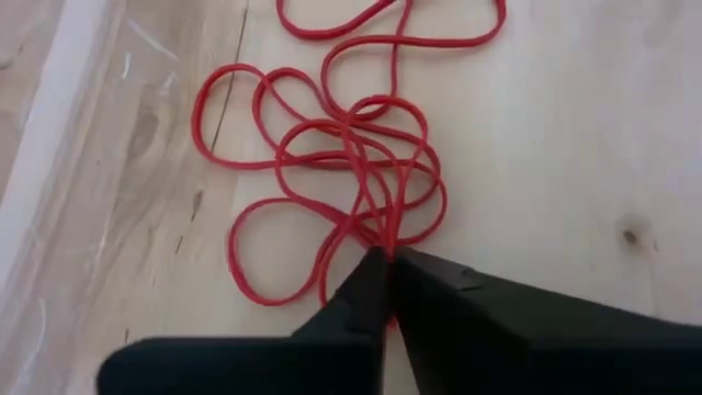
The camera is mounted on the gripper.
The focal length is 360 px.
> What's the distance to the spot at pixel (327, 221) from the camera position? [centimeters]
I'd estimate 11.7 cm.
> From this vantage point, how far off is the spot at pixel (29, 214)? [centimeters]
The depth is 12.7 cm.
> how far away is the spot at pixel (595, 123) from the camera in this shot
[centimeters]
Close to 11.6 cm.
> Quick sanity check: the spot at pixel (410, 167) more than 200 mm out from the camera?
no
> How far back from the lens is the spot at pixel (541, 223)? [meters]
About 0.111 m.
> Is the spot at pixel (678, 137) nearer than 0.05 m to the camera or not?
no
